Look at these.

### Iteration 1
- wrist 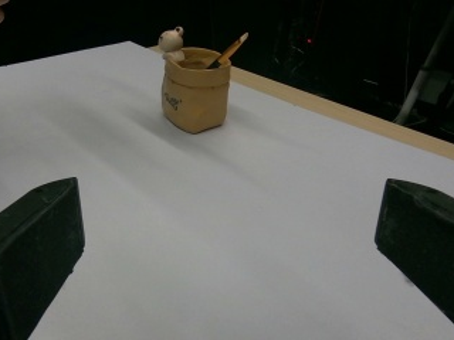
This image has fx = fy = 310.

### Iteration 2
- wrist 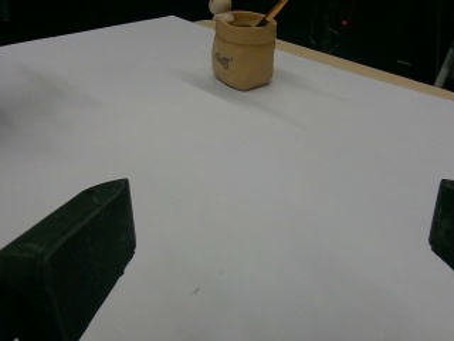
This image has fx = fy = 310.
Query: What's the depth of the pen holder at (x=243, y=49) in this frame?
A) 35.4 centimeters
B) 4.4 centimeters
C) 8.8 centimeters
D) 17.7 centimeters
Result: A) 35.4 centimeters
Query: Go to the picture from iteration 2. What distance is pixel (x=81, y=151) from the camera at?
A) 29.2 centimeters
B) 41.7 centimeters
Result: A) 29.2 centimeters
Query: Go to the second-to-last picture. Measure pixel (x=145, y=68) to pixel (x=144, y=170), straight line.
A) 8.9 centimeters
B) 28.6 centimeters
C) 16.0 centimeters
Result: B) 28.6 centimeters
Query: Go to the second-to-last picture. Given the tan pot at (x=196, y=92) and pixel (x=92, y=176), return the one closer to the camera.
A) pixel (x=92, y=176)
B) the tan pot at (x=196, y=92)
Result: A) pixel (x=92, y=176)
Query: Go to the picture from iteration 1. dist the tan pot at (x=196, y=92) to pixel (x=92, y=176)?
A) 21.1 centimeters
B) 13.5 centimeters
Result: B) 13.5 centimeters
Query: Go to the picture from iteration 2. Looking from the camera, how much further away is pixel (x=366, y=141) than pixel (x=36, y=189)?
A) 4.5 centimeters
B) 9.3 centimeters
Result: A) 4.5 centimeters
